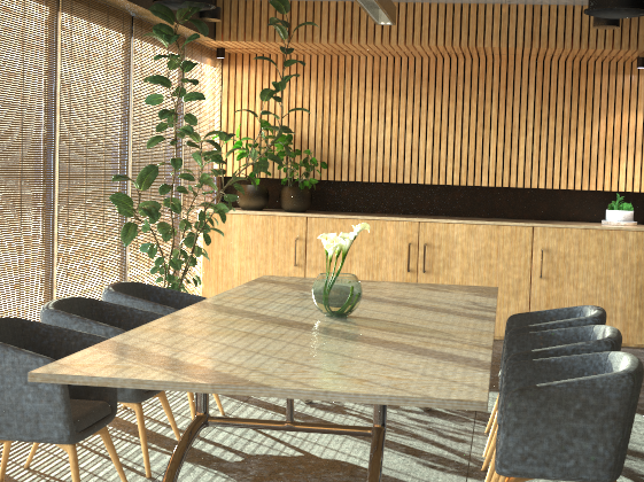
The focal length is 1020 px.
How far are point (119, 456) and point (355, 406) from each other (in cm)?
203

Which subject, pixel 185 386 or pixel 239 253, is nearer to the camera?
pixel 185 386

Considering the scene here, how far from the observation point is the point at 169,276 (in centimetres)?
938

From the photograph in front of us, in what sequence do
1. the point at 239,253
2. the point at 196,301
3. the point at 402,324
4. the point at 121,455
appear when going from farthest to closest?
the point at 239,253 > the point at 196,301 > the point at 121,455 > the point at 402,324

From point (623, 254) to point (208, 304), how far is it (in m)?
5.84

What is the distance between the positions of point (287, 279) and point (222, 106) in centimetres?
465

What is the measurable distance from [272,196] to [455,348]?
7314mm

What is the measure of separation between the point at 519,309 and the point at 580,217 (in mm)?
1428

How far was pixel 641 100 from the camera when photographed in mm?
11029

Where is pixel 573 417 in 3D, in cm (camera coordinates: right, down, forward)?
(112, 78, 448)

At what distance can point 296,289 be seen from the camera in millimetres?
7095

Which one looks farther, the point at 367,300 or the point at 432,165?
the point at 432,165

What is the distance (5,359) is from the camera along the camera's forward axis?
4.94 meters

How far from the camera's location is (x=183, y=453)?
4.51m

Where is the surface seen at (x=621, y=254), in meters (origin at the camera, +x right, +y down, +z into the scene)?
(3.16, 0.14, 10.59)

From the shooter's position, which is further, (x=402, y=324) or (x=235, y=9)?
(x=235, y=9)

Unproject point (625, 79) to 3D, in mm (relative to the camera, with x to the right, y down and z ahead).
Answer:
(3345, -1781, 11048)

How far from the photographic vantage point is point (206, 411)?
476 cm

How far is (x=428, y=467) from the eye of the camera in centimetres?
613

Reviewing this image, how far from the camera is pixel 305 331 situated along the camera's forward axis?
5.32 metres

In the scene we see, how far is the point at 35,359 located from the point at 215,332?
874 millimetres

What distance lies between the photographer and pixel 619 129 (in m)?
11.1

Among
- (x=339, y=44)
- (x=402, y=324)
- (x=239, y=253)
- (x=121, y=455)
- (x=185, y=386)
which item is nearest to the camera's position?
(x=185, y=386)
